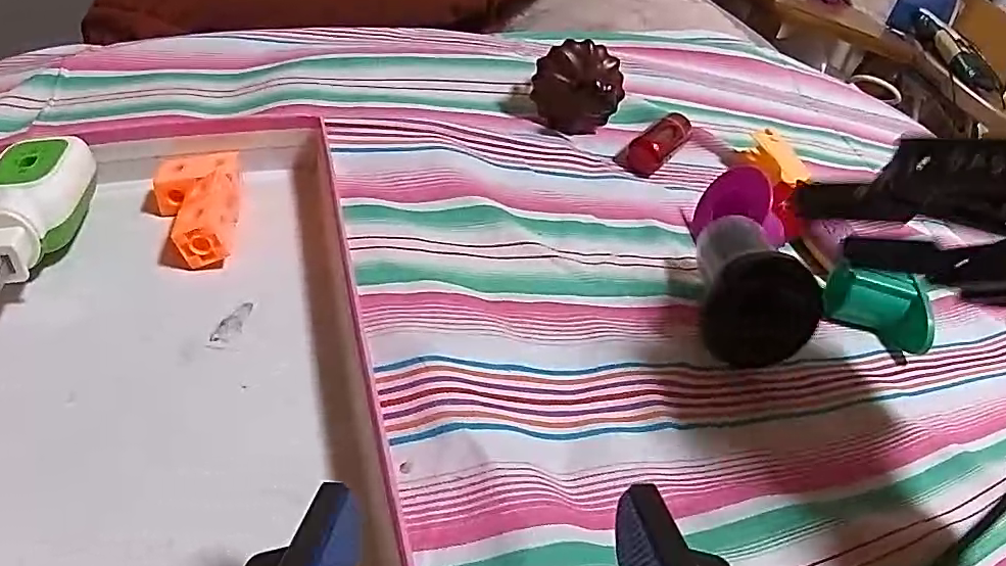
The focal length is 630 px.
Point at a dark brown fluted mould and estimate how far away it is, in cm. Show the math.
Location: (577, 87)
Endpoints: (535, 70), (619, 104)
Apparent size = sqrt((619 - 535)**2 + (104 - 70)**2) = 91 px
True size ~ 5.8 cm
Depth = focal length * true size / apparent size = 630 * 5.8 / 91 = 40.2 cm
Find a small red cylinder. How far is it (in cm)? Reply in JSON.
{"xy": [659, 141], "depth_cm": 38.5}
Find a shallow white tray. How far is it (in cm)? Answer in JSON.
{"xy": [112, 432], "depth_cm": 18.4}
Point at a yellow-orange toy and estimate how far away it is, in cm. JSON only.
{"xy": [776, 151], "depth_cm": 39.9}
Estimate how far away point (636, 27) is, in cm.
62.7
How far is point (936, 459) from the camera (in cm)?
25.4
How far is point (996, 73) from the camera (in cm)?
146.8
